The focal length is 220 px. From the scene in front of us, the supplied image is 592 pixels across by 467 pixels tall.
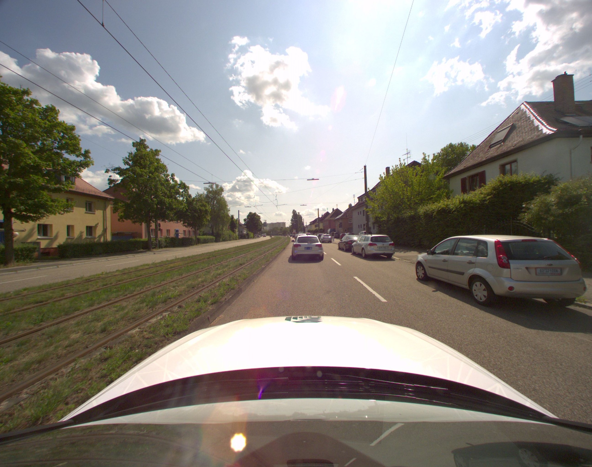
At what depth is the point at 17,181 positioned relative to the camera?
13.0 meters

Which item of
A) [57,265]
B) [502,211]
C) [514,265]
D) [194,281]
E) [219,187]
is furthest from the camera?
[219,187]

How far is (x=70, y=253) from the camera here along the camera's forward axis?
19.3 meters

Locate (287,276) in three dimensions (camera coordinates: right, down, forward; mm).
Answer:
(-447, 1559, 7980)

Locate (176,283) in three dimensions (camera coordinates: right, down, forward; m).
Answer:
(-3.59, 1.46, 6.45)

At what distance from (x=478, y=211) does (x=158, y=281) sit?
52.7 ft

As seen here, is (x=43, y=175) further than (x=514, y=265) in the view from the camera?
Yes

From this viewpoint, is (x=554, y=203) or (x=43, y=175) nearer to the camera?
(x=554, y=203)

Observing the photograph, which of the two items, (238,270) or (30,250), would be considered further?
(30,250)

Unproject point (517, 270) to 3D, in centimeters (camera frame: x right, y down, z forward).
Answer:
(410, 71, 419)

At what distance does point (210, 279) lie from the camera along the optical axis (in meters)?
6.85

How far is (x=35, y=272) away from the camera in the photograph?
1199 cm

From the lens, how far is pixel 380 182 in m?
26.7

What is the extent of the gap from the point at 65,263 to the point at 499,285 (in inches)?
931

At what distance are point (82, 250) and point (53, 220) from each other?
5106 millimetres

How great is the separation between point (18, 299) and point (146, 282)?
8.11 ft

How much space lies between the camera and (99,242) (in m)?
22.4

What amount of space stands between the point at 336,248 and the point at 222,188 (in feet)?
152

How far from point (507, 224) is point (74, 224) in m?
37.8

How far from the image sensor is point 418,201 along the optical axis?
21453 millimetres

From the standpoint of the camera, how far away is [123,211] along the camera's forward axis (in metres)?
27.2

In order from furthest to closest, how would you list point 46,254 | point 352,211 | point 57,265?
point 352,211 > point 46,254 > point 57,265

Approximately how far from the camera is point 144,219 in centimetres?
2631
